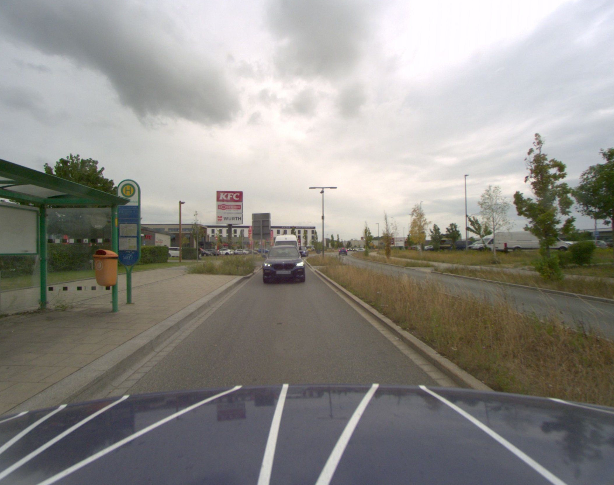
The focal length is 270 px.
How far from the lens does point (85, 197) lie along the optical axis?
4211mm

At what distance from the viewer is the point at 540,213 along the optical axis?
1149 centimetres

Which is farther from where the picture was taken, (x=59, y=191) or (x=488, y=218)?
(x=488, y=218)

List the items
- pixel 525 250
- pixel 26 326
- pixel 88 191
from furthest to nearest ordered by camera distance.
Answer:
pixel 525 250, pixel 88 191, pixel 26 326

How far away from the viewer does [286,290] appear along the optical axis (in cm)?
1028

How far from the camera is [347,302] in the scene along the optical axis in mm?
8014

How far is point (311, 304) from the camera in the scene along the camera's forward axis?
7.68 meters

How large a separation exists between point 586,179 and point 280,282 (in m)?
17.7

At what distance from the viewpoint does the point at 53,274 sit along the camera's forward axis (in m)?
12.0

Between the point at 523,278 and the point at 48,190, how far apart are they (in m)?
16.9

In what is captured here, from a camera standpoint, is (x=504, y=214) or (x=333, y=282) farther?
(x=504, y=214)

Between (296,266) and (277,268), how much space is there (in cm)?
85

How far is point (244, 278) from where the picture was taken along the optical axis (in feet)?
44.7

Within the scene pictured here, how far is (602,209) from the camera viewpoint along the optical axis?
51.5 ft

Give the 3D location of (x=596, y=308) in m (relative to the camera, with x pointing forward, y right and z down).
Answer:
(8.12, 8.06, 1.87)

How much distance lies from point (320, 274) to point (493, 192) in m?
18.7

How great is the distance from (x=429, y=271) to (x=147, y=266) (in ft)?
65.3

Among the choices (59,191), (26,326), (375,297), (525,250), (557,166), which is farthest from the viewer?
(525,250)

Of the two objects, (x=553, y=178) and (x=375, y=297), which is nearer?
(x=375, y=297)

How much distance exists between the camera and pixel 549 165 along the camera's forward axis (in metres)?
11.6

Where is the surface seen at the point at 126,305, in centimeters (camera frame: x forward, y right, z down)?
(649, -473, 163)

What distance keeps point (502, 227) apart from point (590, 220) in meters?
7.75

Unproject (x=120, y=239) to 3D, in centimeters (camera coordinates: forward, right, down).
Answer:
(1402, -1049, -13)
